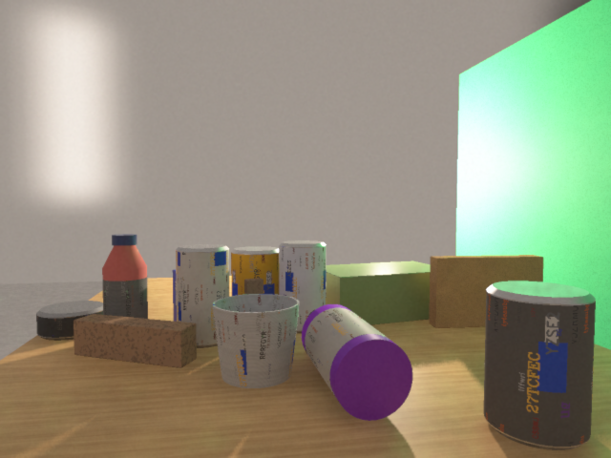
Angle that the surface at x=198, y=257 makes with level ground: 89°
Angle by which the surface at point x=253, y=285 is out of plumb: 1°
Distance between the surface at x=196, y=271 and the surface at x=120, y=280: 9.7 cm
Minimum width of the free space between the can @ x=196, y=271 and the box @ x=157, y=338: 2.8 cm
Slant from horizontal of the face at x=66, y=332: 89°
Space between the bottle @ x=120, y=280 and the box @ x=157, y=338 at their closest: 0.9 cm
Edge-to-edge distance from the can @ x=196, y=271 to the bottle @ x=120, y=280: 4.1 cm
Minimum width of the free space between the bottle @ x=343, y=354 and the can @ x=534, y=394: 5.6 cm
